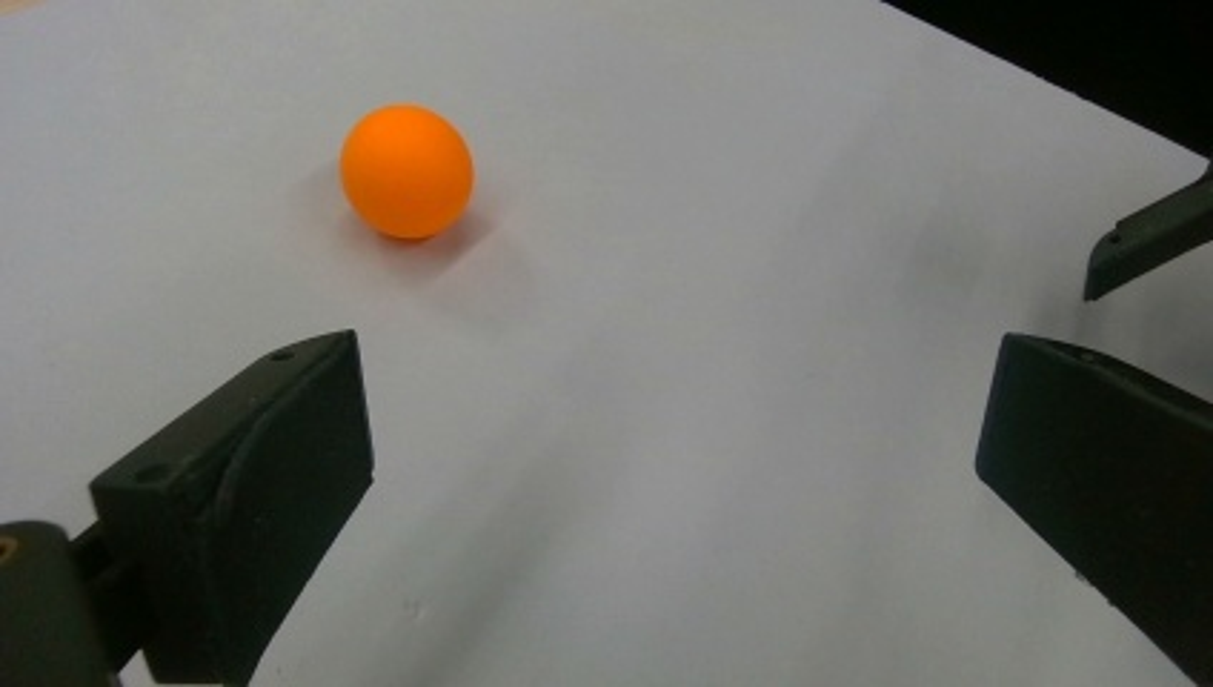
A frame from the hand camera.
Prompt: What's the minimum gripper opening that fits around the orange ball? [centimetres] Number only.
Response: 3.8

Prompt: Depth estimate for the orange ball, please. [centimetres] Number only.
Response: 18.0

